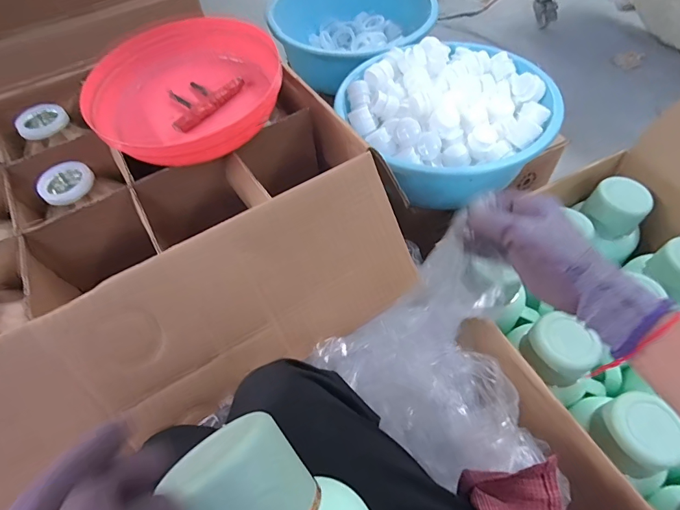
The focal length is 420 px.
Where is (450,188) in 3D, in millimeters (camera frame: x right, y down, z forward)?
(172, -104, 653)

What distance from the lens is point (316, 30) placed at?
101.4 cm

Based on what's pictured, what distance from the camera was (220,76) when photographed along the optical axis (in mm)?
542

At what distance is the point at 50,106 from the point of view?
0.532 metres

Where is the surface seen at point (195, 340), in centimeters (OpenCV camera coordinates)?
(-14.4, 8.5, 41.7)

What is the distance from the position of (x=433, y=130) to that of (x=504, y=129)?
0.365 ft

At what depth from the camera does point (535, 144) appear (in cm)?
62.1

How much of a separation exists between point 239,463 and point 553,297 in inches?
10.34

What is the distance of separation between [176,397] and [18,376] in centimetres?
13.1

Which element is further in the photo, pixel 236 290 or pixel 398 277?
pixel 398 277

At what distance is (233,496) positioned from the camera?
23.8cm

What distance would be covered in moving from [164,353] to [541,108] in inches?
25.18

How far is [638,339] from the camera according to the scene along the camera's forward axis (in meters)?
0.299

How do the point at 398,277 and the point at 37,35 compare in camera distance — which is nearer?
the point at 398,277

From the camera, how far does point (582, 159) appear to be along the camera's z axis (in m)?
1.409

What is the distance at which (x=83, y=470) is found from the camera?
0.164 metres

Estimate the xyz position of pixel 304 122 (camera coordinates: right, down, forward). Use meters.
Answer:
(-0.044, -0.166, 0.524)

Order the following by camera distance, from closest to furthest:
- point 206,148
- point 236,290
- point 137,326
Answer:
point 137,326 < point 236,290 < point 206,148

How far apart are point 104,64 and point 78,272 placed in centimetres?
25.0

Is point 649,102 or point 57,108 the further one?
point 649,102

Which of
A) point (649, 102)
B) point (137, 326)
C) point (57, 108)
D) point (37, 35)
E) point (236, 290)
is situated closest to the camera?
point (137, 326)

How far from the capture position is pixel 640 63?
134.1cm

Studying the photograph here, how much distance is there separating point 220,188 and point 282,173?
0.263 feet
